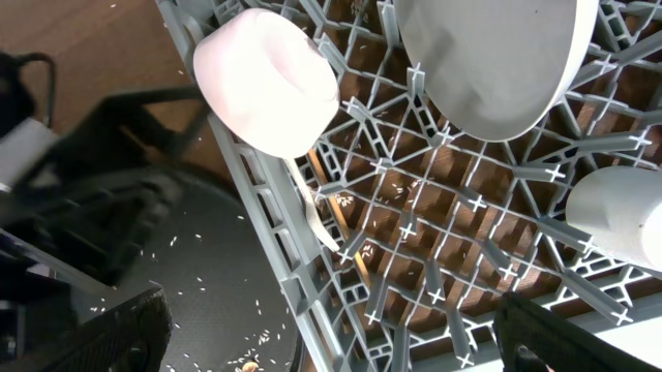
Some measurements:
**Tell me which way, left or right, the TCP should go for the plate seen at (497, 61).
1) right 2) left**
1)

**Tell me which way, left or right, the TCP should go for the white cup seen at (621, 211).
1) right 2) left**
1)

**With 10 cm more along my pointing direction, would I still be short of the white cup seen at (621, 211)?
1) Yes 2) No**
1)

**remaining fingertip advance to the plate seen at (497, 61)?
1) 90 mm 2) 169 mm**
2)

